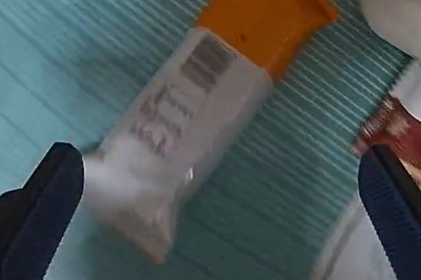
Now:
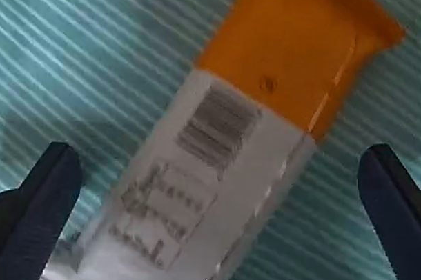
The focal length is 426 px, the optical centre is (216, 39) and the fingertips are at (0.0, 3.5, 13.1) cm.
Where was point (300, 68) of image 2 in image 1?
[265, 31]
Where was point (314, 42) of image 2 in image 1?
[275, 15]
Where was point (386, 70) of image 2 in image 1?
[325, 36]
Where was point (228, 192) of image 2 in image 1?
[212, 106]
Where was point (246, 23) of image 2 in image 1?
out of view
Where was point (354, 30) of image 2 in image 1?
[304, 9]
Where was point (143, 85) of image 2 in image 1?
[152, 39]
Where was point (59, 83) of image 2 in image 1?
[89, 35]
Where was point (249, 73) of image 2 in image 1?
[230, 30]
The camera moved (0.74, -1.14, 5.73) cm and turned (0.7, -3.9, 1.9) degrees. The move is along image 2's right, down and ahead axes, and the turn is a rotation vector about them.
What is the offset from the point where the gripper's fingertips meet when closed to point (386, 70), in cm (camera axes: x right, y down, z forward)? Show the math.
Match in image 1: (325, 36)
Lens distortion: large, but it has little effect on this depth
Without the rotation = (325, 36) rotated by (-0.7, 3.9, -1.9) degrees = (356, 37)
Disparity in y = 37 − 70 = -33 px
Pixels from centre = 37 − 39 = -2 px
Depth = (focal length × move down − pixels from centre × move ahead) / disparity = (426 × (-1.14) − (-2) × 5.73) / (-33) = (-485.64 − (-11.46)) / (-33) = -474.18 / (-33) = 14.4 cm
Right of the camera ≈ 6.1 cm
Down from the camera ≈ 1.1 cm
Offset = (right, down, depth) − fingertips = (6.1, 1.1, 14.4) − (0.0, 3.5, 13.1) = (6.1, -2.4, 1.3) cm
Between the fingers? no
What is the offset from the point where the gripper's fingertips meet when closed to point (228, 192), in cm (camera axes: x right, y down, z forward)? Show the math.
Match in image 1: (212, 106)
Lens distortion: too large to triangulate
Depth by eye ≈ 10.5 cm
Right of the camera ≈ 0.3 cm
Down from the camera ≈ 4.0 cm
Offset = (right, down, depth) − fingertips = (0.3, 4.0, 10.5) − (0.0, 3.5, 13.1) = (0.3, 0.5, -2.6) cm
Between the fingers? maybe
